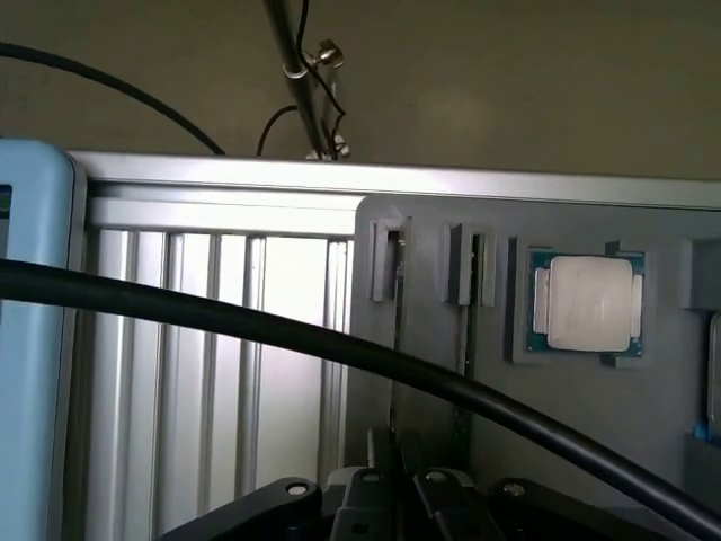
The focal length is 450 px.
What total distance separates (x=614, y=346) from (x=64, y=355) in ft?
0.782

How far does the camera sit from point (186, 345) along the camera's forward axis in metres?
0.216

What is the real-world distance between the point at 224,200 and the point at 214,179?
1.1cm

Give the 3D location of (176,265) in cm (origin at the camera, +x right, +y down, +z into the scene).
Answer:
(-9.0, -0.5, 21.7)

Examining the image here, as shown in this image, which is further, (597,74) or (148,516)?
(597,74)

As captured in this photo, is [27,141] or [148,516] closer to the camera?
[27,141]

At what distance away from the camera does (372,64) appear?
1.082 meters

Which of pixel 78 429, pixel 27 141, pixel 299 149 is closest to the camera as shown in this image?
pixel 27 141

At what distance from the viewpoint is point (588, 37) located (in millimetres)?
1105

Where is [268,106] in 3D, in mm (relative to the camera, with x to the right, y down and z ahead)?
(-222, -413, 1078)

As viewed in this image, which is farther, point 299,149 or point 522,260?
point 299,149

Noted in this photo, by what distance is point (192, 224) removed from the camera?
214 mm

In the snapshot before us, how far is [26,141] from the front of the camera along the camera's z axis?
0.604 ft

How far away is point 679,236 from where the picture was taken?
0.212 metres

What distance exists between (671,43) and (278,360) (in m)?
1.371

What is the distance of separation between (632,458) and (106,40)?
1.331m

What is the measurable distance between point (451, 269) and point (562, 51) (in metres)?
1.157

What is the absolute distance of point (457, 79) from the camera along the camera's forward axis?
1088 mm

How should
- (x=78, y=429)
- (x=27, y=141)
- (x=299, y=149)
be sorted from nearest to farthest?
(x=27, y=141), (x=78, y=429), (x=299, y=149)

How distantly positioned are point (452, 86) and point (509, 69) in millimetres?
152

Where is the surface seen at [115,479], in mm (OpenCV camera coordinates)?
(-117, 98, 211)

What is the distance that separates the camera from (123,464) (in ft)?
0.694

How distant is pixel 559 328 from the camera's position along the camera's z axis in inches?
7.71
